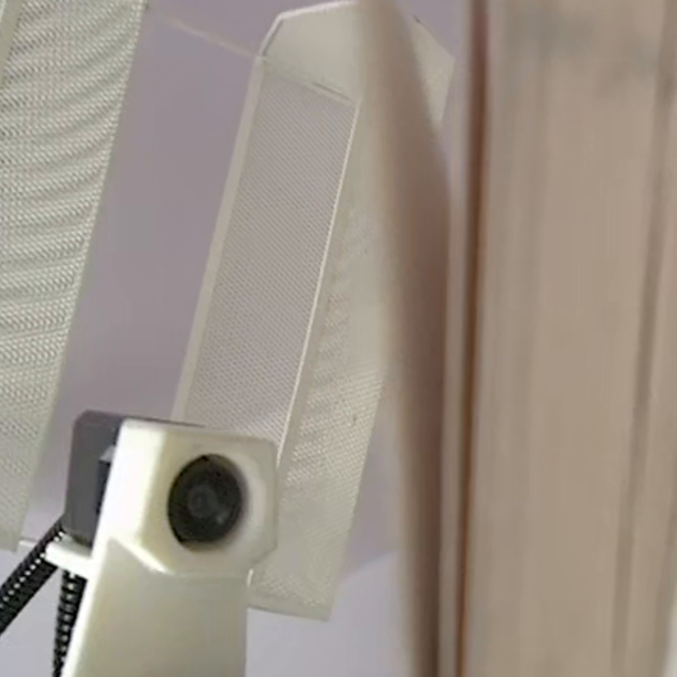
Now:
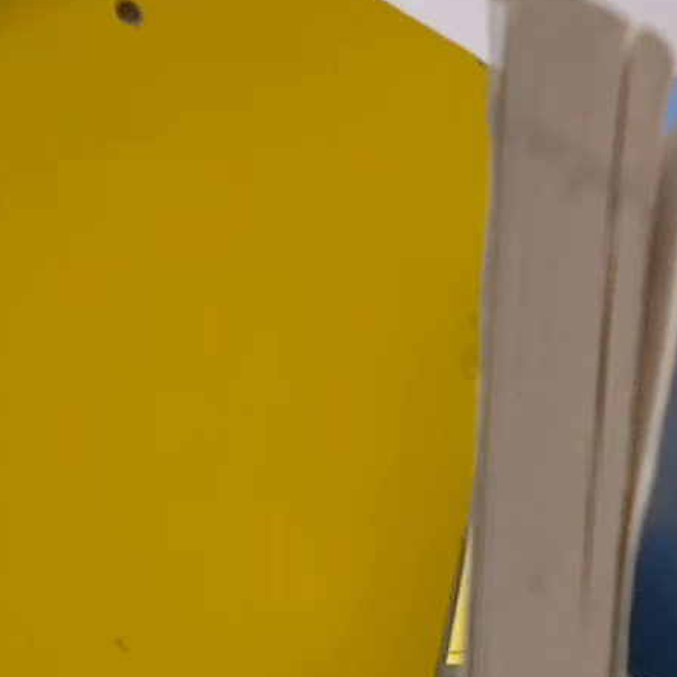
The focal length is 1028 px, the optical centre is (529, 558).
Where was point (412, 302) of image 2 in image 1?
out of view
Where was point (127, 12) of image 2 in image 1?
out of view
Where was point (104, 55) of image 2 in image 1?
out of view
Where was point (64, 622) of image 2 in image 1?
out of view
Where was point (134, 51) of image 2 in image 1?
out of view
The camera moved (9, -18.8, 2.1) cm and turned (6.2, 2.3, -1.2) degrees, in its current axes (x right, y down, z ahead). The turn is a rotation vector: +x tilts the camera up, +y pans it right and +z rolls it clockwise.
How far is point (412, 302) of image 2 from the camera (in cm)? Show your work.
Same point in image 1: out of view, so can't triangulate
Depth: about 27.5 cm
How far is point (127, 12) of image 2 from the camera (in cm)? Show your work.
Same point in image 1: out of view, so can't triangulate
Depth: about 24.1 cm
